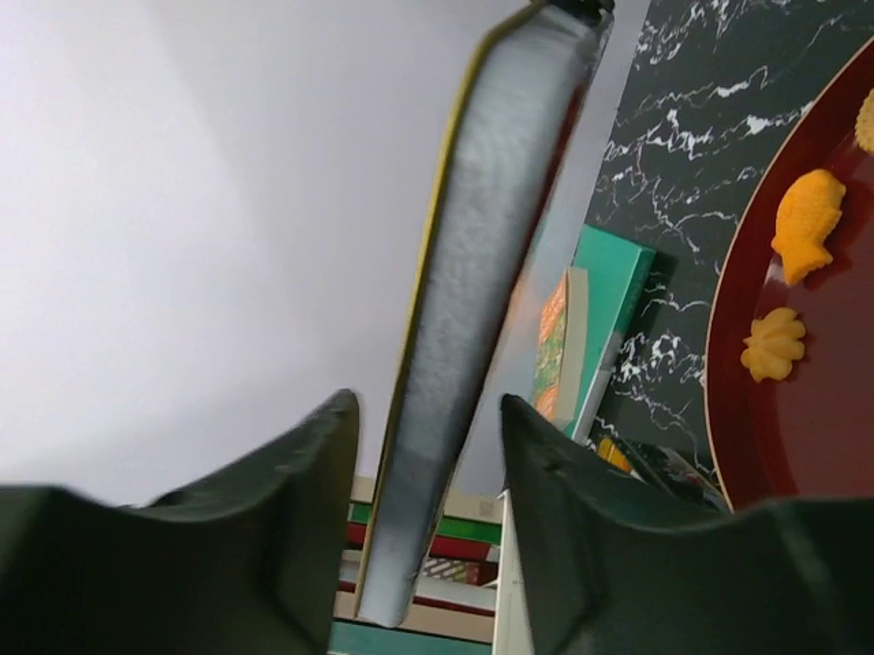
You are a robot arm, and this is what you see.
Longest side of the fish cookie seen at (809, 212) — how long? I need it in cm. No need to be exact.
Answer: 6 centimetres
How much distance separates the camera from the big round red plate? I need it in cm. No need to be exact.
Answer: 29 centimetres
